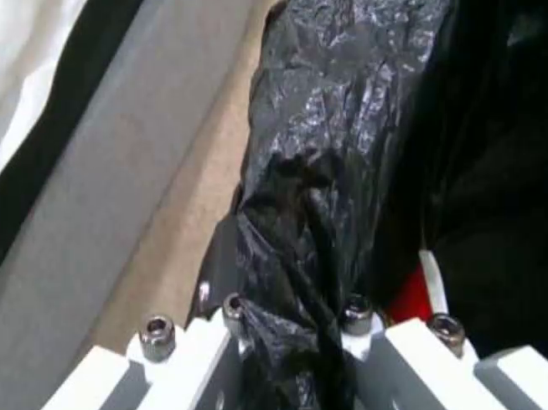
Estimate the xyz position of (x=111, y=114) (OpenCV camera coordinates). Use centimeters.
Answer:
(-18.7, -7.9, 45.9)

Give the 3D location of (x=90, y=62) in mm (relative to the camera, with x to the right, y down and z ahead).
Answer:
(-196, -114, 420)

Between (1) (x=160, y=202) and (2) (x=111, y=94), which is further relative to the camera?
(1) (x=160, y=202)

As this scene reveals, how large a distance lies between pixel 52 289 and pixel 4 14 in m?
0.263

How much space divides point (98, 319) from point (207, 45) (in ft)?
1.093

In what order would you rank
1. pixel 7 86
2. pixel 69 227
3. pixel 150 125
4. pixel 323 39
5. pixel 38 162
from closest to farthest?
1. pixel 323 39
2. pixel 7 86
3. pixel 38 162
4. pixel 69 227
5. pixel 150 125

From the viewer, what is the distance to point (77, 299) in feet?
1.579

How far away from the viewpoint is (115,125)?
46.7 cm

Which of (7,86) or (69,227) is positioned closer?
(7,86)

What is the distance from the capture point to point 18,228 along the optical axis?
1.229 ft

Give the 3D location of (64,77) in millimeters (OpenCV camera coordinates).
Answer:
(-207, -95, 388)

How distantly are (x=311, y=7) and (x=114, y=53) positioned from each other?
384mm

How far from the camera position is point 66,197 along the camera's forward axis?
0.425 m

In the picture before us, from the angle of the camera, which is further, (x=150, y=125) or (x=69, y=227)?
(x=150, y=125)

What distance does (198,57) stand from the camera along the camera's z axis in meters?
0.594

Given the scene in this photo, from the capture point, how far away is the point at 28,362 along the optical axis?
437 mm

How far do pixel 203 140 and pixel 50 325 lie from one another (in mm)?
294

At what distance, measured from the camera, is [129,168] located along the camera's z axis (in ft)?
1.667

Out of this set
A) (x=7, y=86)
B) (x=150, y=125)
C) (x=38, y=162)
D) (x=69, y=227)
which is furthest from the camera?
(x=150, y=125)

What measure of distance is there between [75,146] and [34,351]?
18.2cm

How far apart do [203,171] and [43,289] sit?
25.3 centimetres

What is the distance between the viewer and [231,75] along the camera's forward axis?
685 mm

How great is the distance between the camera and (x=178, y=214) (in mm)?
579
